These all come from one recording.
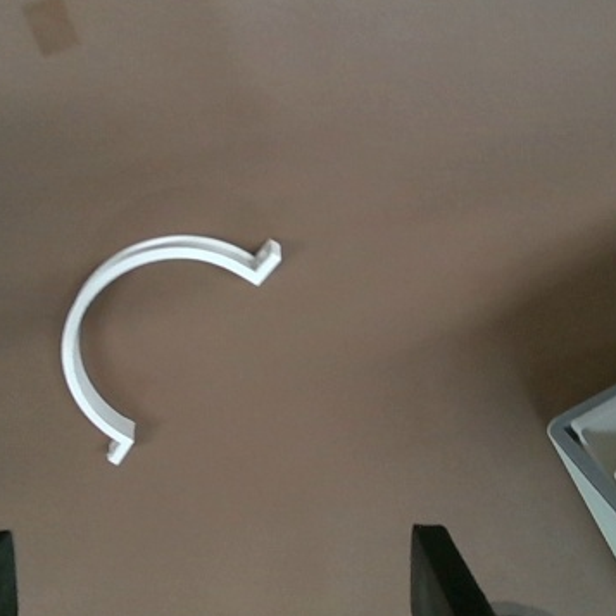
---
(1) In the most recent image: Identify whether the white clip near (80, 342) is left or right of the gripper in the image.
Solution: Left
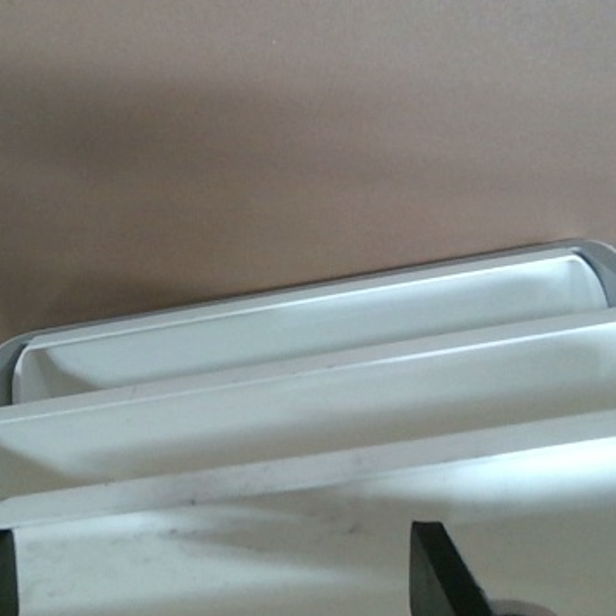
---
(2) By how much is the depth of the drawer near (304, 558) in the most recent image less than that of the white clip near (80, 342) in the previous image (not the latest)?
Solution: 0.292 m
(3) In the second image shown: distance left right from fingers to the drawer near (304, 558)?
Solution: 0.022 m right
